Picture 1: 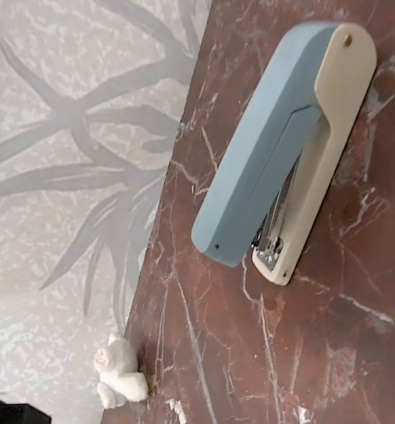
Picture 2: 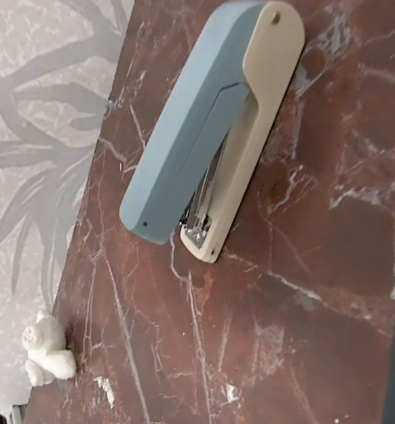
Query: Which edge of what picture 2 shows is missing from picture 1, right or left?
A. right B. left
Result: A.
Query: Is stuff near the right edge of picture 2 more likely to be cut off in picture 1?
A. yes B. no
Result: A.
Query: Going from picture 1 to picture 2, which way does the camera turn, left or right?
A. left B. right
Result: B.
